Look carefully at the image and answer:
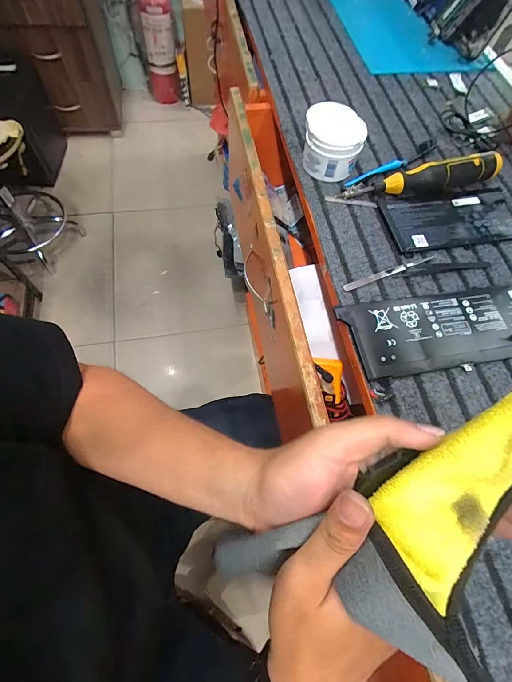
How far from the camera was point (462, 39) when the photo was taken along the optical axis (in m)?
0.618

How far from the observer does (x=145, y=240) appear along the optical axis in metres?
1.369

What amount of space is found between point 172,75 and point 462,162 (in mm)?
1794

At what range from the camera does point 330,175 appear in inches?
17.80

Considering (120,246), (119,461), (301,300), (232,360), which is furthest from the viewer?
(120,246)

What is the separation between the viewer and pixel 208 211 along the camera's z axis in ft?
4.703

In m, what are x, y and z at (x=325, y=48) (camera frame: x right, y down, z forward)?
(0.130, -0.546, 0.620)

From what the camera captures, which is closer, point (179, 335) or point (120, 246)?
point (179, 335)

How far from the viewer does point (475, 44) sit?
0.604 meters

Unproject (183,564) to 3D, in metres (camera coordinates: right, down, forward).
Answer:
(-0.193, 0.599, 0.890)

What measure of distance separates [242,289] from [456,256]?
921mm

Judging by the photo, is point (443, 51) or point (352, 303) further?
point (443, 51)

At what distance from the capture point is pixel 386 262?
410 millimetres

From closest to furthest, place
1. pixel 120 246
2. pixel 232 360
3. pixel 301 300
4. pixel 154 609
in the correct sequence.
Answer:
pixel 154 609 → pixel 301 300 → pixel 232 360 → pixel 120 246

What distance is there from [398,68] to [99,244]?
1.175m

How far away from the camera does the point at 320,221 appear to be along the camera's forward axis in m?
0.435

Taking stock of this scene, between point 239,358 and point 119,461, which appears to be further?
point 239,358

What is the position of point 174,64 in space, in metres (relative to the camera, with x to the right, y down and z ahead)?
(-0.402, -1.357, 1.630)

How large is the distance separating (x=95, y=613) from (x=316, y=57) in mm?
845

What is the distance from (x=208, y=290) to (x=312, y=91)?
0.820 m

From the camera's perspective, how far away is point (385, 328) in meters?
0.362

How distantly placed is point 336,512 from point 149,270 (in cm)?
128.5

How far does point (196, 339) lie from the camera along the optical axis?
120.9 cm
